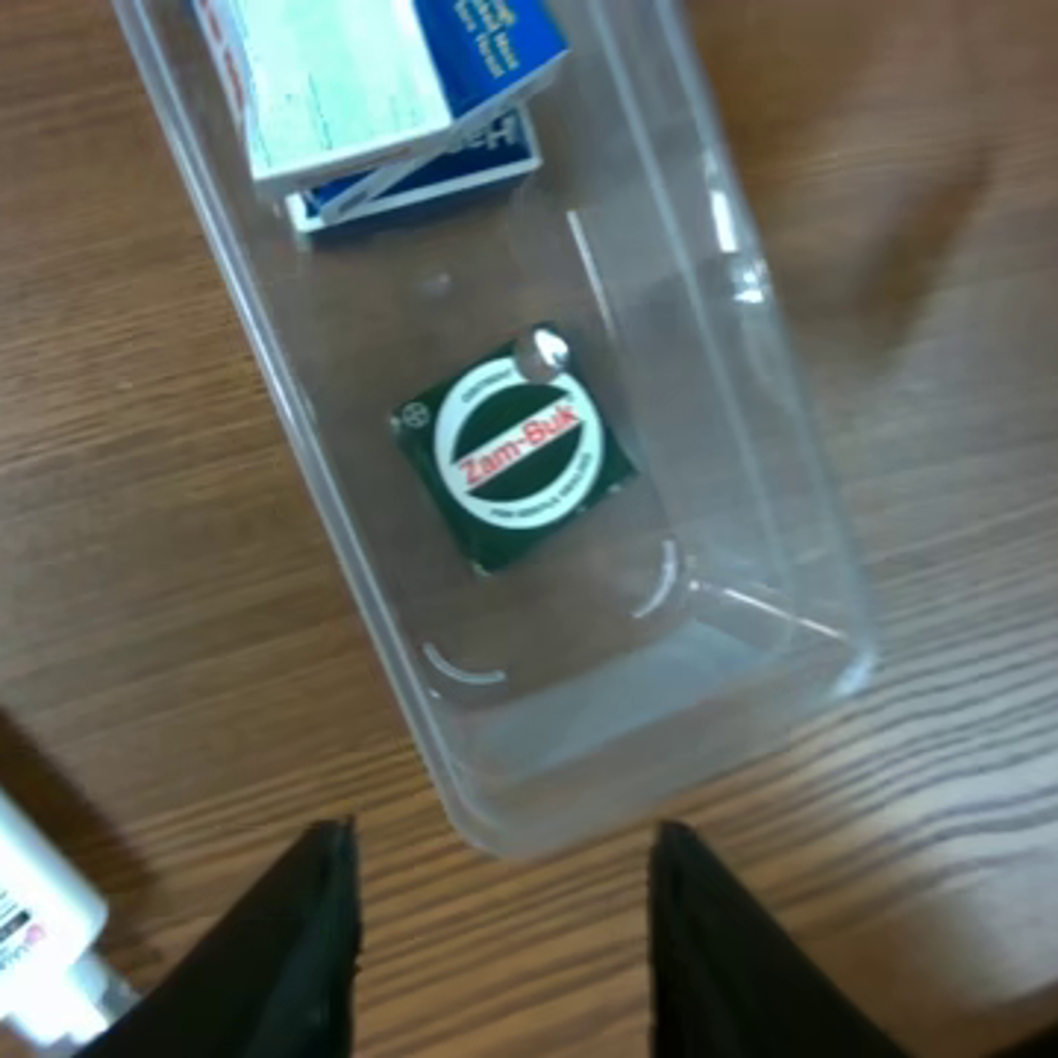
<question>How far from the camera would you say the green Zam-Buk box is (millimetres)? Digits only.</question>
<answer>299</answer>
<question>Width across the green Zam-Buk box, please. Report lengths in millimetres. Digits only.</question>
<answer>59</answer>
